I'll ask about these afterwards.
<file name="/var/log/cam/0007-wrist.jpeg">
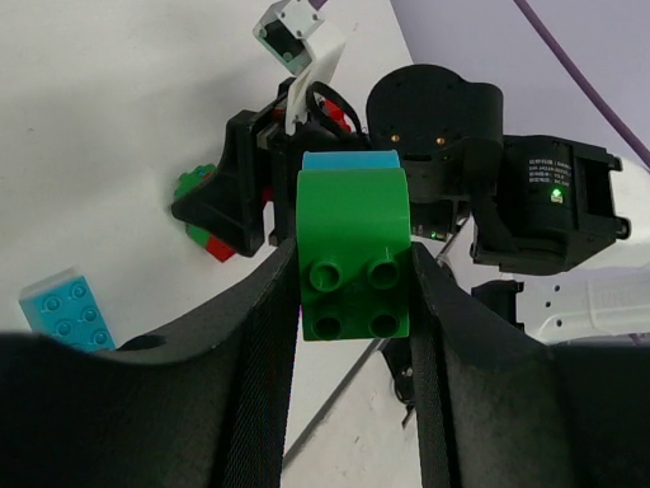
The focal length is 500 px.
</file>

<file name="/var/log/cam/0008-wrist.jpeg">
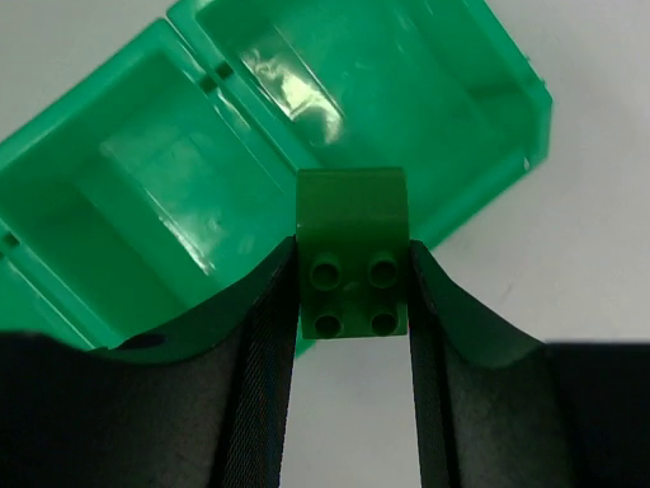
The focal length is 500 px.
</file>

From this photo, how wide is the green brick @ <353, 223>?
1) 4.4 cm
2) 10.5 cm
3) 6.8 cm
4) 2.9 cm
4) 2.9 cm
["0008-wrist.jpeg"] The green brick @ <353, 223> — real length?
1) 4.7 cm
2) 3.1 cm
1) 4.7 cm
